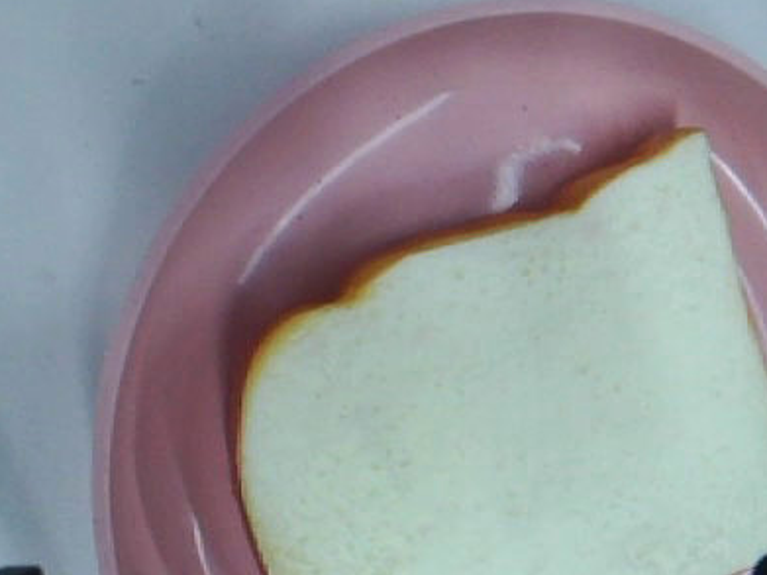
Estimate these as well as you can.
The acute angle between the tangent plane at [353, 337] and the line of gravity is 88 degrees.
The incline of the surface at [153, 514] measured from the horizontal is 38 degrees.
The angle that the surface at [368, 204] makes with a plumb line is 75 degrees.
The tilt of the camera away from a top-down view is 16 degrees.
